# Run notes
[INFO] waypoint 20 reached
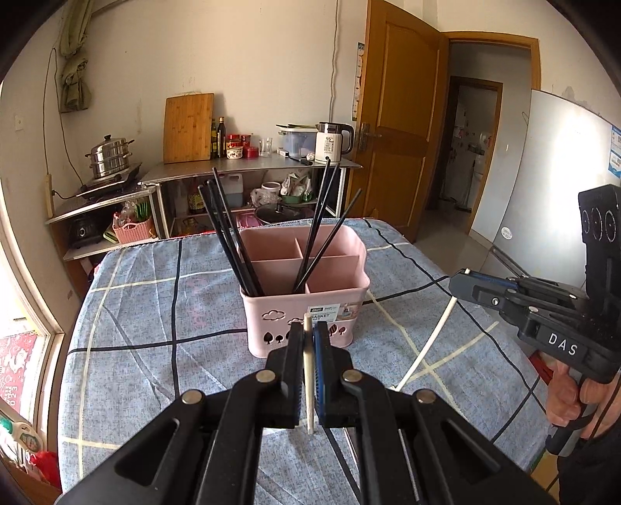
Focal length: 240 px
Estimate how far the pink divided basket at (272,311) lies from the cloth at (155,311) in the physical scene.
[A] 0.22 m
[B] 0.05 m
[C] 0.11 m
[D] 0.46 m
A

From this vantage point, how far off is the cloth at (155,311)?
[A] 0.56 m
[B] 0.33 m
B

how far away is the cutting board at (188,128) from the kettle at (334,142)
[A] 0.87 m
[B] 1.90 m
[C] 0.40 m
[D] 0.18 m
A

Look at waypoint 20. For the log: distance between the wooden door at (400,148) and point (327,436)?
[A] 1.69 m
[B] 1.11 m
A

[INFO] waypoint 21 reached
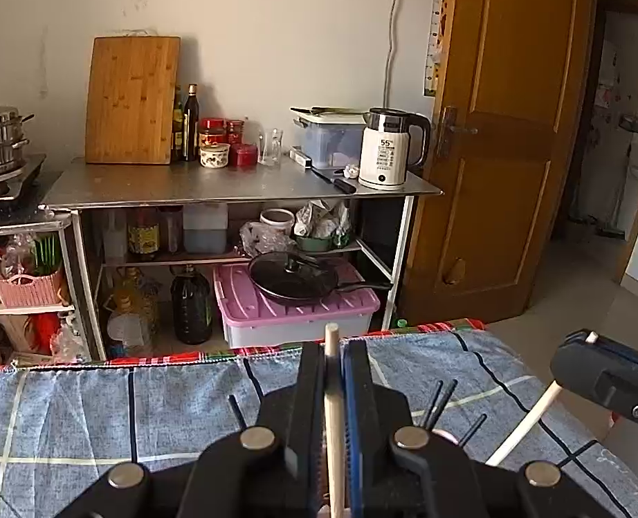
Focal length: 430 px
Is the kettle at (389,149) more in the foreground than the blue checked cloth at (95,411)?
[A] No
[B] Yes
A

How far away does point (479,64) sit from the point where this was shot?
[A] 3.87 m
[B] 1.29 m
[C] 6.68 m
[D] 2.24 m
B

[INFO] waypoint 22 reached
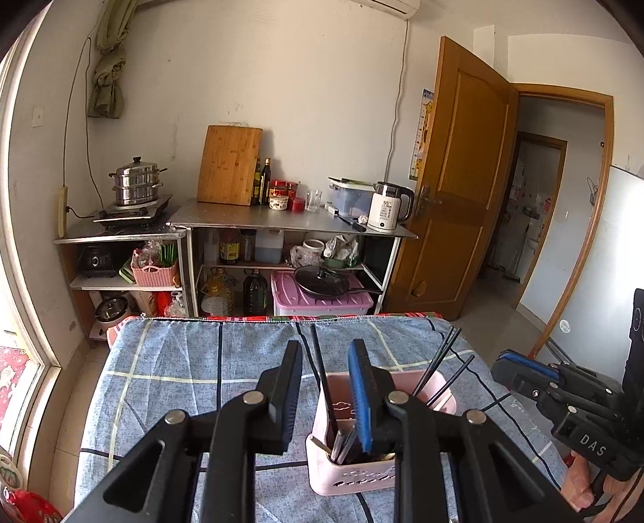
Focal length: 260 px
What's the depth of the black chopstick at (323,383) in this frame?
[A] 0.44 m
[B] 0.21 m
B

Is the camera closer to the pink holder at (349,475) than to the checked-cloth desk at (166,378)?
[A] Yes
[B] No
A

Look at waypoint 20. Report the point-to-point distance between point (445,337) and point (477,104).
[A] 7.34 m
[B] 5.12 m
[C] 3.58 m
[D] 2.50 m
C

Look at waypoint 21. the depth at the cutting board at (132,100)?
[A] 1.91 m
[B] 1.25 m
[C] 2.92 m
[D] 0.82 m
B

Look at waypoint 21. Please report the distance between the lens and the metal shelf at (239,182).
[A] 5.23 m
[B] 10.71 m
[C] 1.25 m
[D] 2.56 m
C

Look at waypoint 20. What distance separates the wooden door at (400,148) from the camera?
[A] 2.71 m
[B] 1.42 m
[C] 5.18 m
B

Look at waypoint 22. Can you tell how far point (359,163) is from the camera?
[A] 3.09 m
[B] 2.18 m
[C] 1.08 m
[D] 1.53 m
D

